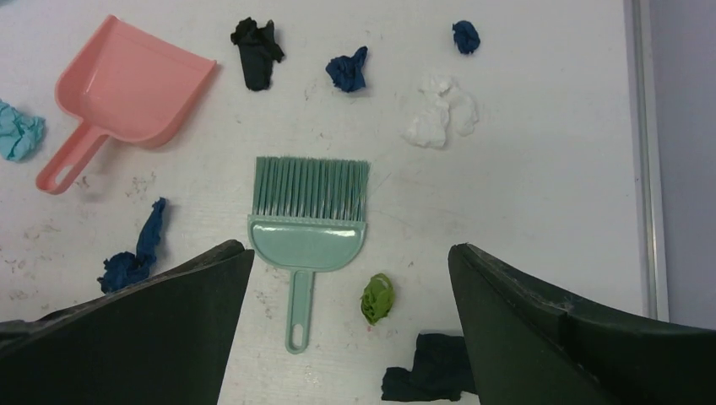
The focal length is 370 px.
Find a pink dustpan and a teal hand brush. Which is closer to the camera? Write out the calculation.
Pink dustpan: pixel (132, 82), depth ~ 41.2 cm
Teal hand brush: pixel (306, 218), depth ~ 37.4 cm
Comparison: 37.4 < 41.2
Closer: teal hand brush
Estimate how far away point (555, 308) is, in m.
0.075
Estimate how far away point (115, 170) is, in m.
0.399
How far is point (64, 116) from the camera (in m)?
0.413
